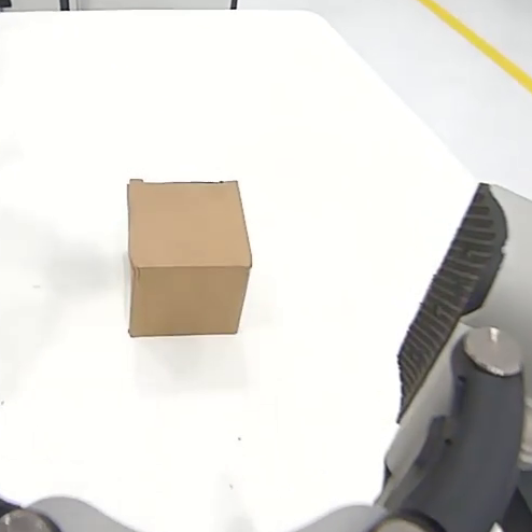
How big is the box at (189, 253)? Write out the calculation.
Physical span ≈ 10.9 cm
Edges: (189, 183), (190, 333)
Span in pixels = √((190 - 189)² + (333 - 183)²) = 150 px
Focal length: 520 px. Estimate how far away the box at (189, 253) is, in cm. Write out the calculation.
Depth = focal length · physical span / span in pixels = 520 · 10.9 / 150 = 37.8 cm
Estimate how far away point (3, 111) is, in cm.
56.2
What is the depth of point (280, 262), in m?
0.448
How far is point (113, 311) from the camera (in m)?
0.397
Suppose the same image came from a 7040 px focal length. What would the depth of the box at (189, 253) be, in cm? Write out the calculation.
Depth = focal length · physical span / span in pixels = 7040 · 10.9 / 150 = 511.6 cm
